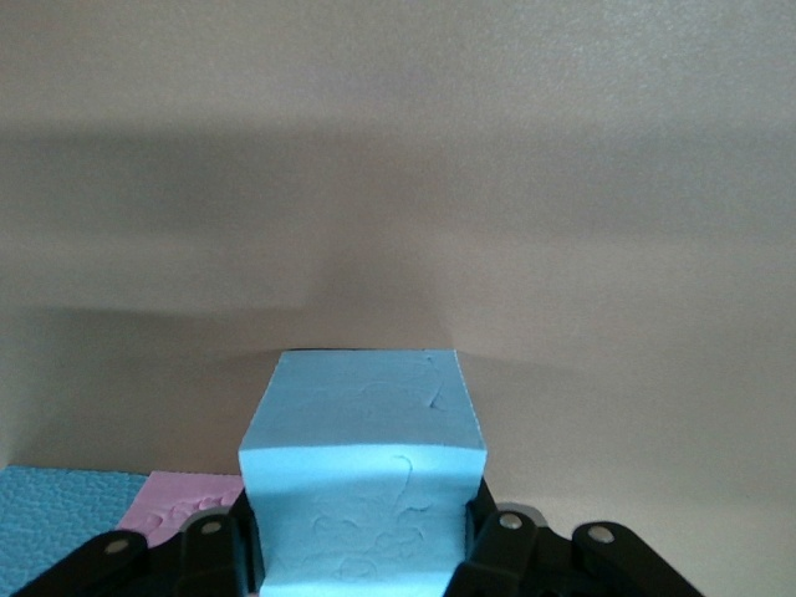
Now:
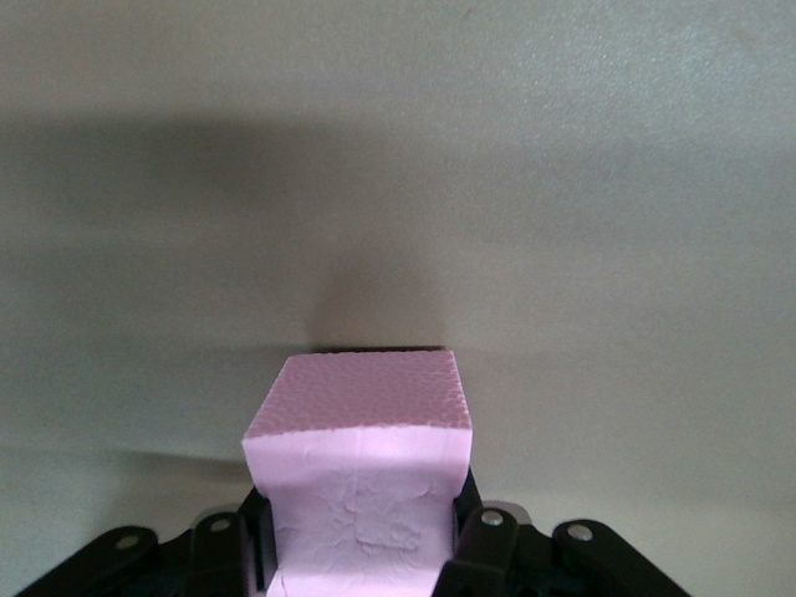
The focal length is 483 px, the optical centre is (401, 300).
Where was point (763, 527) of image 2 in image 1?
out of view
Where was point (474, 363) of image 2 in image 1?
[463, 156]
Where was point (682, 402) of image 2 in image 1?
[733, 200]
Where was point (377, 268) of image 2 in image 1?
[328, 17]
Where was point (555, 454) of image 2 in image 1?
[573, 284]
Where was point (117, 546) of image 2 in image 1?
on the gripper
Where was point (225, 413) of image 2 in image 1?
[157, 248]
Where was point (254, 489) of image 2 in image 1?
on the gripper
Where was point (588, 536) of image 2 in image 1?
on the gripper
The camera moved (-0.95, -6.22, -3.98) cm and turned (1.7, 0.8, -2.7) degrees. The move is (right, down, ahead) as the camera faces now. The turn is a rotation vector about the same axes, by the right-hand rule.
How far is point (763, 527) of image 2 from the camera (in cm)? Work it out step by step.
In image 1: out of view, so can't triangulate
Depth by eye ≈ 21.2 cm
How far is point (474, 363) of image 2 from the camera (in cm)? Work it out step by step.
In image 1: (463, 156)
Lens distortion: small
Corrected for the turn = (463, 156) rotated by (-1.7, -0.8, 2.7) degrees = (462, 175)
Parallax in y = 175 - 363 = -188 px
Pixels from centre = 175 - 300 = -125 px
Depth = (focal length * move down - pixels from centre * move ahead) / parallax = (483 * (-6.22) - (-125) * (-3.98)) / (-188) = (-3004.26 - 497.5) / (-188) = -3501.76 / (-188) = 18.6 cm
